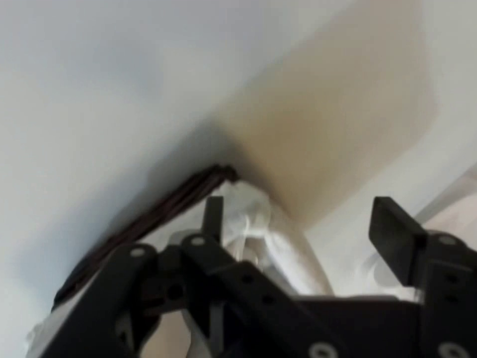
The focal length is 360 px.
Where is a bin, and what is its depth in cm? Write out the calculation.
Pixel: (147, 218)
Endpoints: (63, 284), (230, 166)
Size in pixels = sqrt((230 - 63)^2 + (284 - 166)^2) = 204 px
Physical size ≈ 15.2 cm
Distance = focal length * physical size / size in pixels = 360 * 15.2 / 204 = 26.8 cm
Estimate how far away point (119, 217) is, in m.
0.28
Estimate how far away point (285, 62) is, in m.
0.26
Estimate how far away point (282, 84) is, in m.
0.26
